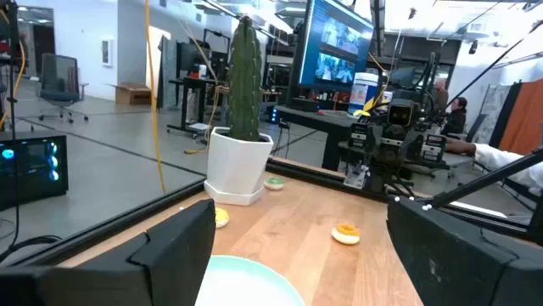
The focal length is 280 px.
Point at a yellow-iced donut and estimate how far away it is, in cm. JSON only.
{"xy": [345, 234], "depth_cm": 49.3}
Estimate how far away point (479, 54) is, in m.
4.59
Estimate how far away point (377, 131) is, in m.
0.56
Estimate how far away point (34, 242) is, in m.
1.24
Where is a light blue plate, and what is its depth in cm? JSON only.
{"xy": [225, 263], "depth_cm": 36.6}
